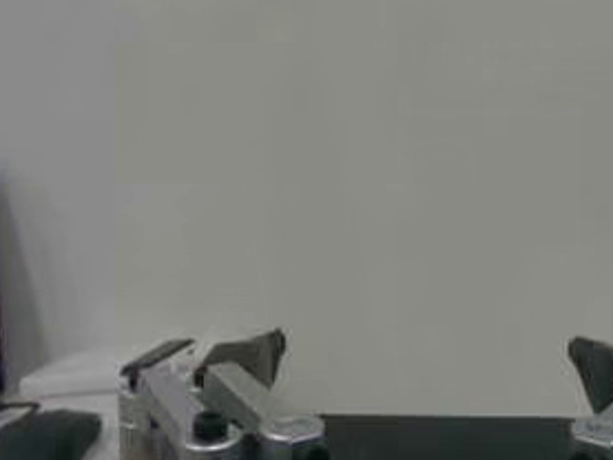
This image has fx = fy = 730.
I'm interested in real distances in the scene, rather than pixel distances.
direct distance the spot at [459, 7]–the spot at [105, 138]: 0.409 metres
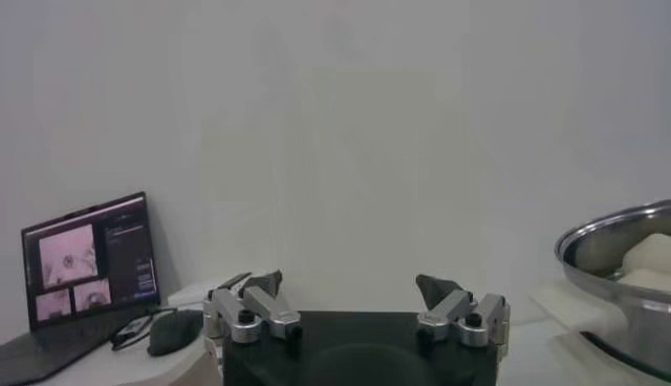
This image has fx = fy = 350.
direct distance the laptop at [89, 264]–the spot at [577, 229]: 0.949 metres
